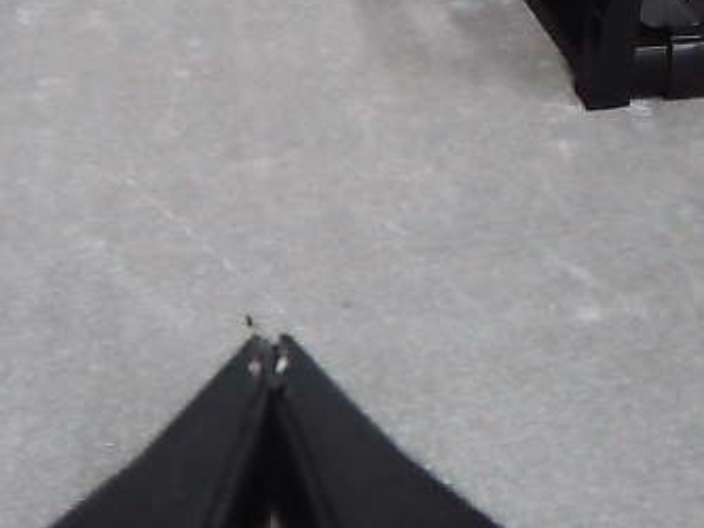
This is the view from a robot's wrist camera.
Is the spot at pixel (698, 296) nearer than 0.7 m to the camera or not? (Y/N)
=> Y
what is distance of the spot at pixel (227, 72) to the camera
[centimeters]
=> 36.2 cm
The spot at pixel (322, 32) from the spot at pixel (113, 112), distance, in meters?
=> 0.096 m
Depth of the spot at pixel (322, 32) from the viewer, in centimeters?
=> 38.6 cm
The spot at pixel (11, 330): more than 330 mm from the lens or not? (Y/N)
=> N
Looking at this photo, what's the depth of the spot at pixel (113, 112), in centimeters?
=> 34.0 cm
